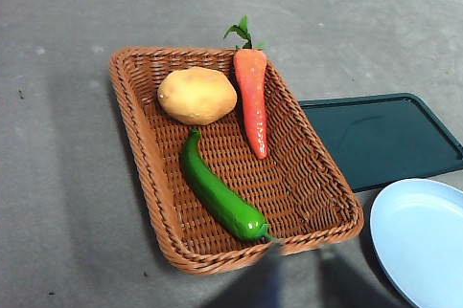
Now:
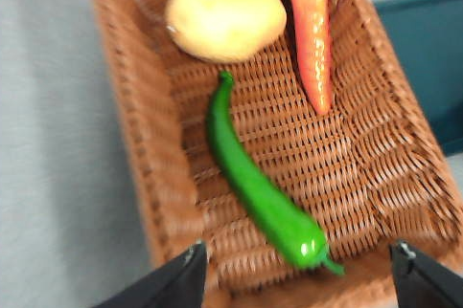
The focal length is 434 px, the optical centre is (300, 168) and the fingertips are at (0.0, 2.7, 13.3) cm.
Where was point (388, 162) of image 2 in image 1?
[307, 182]
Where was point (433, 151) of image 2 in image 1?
[335, 169]
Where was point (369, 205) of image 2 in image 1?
[296, 214]
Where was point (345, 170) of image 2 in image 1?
[278, 193]
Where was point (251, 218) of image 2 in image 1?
[212, 216]
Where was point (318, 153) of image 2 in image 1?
[259, 182]
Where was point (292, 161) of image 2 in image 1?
[241, 185]
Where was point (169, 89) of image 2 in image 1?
[155, 138]
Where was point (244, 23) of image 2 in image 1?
[210, 95]
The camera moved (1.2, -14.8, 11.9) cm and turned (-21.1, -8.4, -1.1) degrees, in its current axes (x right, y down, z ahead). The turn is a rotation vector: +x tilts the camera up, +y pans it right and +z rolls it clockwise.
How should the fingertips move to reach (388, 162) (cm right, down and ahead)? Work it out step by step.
Match in image 1: (307, 182)
Lens distortion: small
Corrected for the turn = (307, 182) rotated by (21.1, 8.4, 1.1) degrees = (376, 16)
Disparity in y = 16 - 162 = -146 px
Pixels from centre = 16 - 168 = -152 px
Depth = (focal length * move down - pixels from centre * move ahead) / disparity = (434 * (-14.8) - (-152) * 11.9) / (-146) = (-6423.2 - (-1808.8)) / (-146) = -4614.4 / (-146) = 31.6 cm
Right of the camera = (x - centre x) * depth / focal length = (388 - 300) * 31.6 / 434 = 6.4 cm
Down from the camera = (y - centre y) * depth / focal length = (162 - 168) * 31.6 / 434 = -0.4 cm
From the fingertips = (right, down, depth) - fingertips = (6.4, -0.4, 31.6) - (0.0, 2.7, 13.3) = (6.4, -3.1, 18.3) cm
Between the fingers? no
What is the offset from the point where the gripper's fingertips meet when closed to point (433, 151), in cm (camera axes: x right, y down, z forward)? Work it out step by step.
Match in image 1: (335, 169)
Lens distortion: small
Corrected for the turn = (335, 169) rotated by (21.1, 8.4, 1.1) degrees = (408, 1)
Disparity in y = 1 - 151 = -150 px
Pixels from centre = 1 - 168 = -167 px
Depth = (focal length * move down - pixels from centre * move ahead) / disparity = (434 * (-14.8) - (-167) * 11.9) / (-150) = (-6423.2 - (-1987.3)) / (-150) = -4435.9 / (-150) = 29.6 cm
Right of the camera = (x - centre x) * depth / focal length = (433 - 300) * 29.6 / 434 = 9.1 cm
Down from the camera = (y - centre y) * depth / focal length = (151 - 168) * 29.6 / 434 = -1.2 cm
From the fingertips = (right, down, depth) - fingertips = (9.1, -1.2, 29.6) - (0.0, 2.7, 13.3) = (9.1, -3.9, 16.3) cm
Between the fingers? no
